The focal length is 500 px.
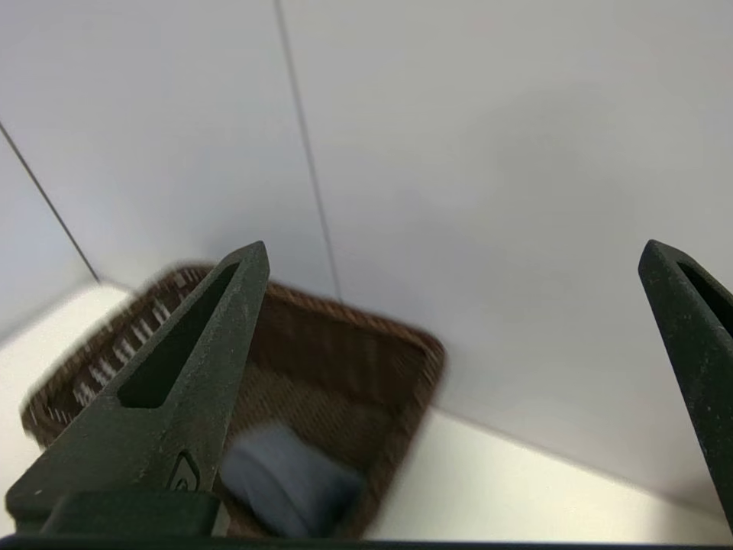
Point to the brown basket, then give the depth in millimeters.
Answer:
(376,359), 427 millimeters

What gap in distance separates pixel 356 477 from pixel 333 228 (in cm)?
18.3

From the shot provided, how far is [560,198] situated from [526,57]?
0.077 m

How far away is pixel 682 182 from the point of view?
22.4 cm

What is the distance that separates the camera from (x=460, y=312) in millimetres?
363

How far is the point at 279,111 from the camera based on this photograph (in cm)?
33.3

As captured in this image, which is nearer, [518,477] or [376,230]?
[376,230]

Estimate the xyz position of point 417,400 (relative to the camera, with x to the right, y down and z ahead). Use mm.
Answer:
(37, 89, 348)

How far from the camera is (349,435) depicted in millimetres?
448

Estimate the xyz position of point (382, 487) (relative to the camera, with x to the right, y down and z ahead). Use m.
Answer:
(0.010, 0.133, 0.309)

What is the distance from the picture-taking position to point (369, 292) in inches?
15.95

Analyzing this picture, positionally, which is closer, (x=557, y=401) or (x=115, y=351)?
(x=557, y=401)

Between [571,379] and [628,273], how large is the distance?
108 millimetres

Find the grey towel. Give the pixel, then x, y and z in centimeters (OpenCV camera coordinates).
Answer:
(290, 482), at (-5.2, 14.4, 34.7)

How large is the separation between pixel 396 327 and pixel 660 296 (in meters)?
0.307

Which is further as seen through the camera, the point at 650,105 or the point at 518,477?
the point at 518,477

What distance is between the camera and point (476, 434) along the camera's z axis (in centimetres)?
44.9

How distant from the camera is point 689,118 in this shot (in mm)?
206

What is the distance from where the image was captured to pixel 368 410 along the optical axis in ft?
1.526
